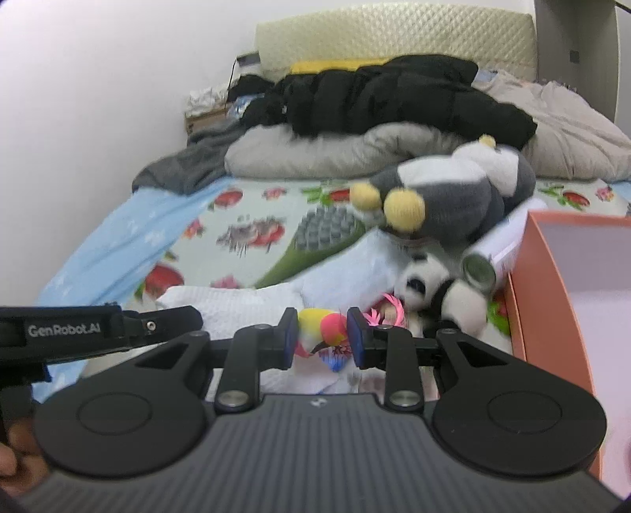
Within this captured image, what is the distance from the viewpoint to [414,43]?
1402 mm

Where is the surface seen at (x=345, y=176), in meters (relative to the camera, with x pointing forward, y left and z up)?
(0.600, -0.051, 0.142)

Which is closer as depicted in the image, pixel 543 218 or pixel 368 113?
pixel 543 218

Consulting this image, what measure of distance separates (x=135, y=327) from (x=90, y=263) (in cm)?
60.8

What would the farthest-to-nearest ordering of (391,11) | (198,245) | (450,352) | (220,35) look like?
(220,35)
(391,11)
(198,245)
(450,352)

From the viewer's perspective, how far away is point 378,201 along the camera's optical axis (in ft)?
1.340

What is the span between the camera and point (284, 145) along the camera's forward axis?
2.260 feet

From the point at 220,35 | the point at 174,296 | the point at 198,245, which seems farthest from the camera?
the point at 220,35

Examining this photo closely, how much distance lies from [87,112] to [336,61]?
143.6cm

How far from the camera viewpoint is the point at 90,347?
7.9cm

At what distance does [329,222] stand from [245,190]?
0.288 metres

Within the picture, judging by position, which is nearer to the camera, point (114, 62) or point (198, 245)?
point (198, 245)

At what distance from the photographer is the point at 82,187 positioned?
1052 mm

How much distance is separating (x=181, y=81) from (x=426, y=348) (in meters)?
1.967

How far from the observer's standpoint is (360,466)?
0.128ft

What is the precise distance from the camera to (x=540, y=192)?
46.6 centimetres

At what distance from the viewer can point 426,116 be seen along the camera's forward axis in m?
0.519

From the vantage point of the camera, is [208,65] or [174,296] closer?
[174,296]

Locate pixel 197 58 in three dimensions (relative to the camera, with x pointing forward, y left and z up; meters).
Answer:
(1.499, 0.799, 1.203)

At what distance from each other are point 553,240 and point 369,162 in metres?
0.399

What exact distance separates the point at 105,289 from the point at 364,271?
0.465m

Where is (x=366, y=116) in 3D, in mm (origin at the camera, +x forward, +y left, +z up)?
(609, -103, 286)

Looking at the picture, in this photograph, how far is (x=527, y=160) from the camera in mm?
487
